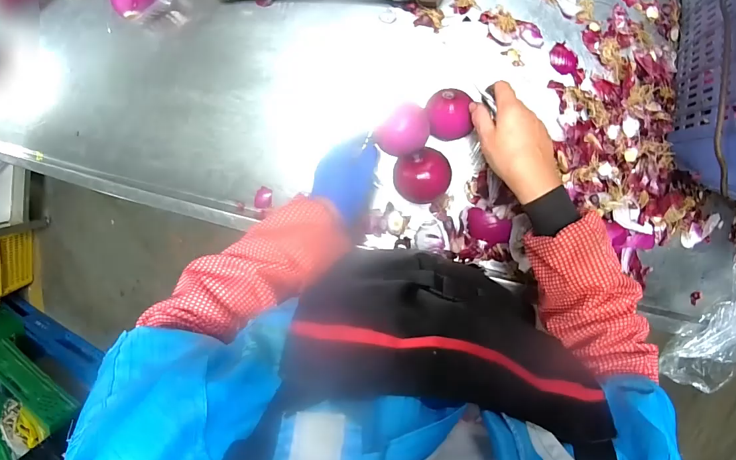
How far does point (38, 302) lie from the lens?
155.4 cm

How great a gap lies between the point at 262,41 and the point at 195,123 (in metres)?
0.155

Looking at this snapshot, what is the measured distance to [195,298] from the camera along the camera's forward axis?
35.3 centimetres

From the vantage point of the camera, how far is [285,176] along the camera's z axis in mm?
551

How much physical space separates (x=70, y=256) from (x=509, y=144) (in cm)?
186.9

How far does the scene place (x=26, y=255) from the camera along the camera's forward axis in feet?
4.858

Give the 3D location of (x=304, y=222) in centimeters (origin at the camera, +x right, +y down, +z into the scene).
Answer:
(-6.6, -0.8, 42.0)

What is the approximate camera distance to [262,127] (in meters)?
0.542

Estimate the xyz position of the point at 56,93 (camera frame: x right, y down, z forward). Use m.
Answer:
(-0.592, -0.262, 0.578)

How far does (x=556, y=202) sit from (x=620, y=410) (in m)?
0.209

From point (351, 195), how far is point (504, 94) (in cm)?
20.1

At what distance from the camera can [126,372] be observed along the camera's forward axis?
0.232 metres

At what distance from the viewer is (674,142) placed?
42.3 centimetres

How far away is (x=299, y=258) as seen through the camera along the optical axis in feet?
1.309

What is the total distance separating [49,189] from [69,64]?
1.327m

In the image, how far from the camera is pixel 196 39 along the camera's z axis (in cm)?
53.1

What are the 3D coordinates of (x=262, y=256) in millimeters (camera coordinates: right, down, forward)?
(-104, 26, 392)

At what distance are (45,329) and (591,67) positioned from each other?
2201mm
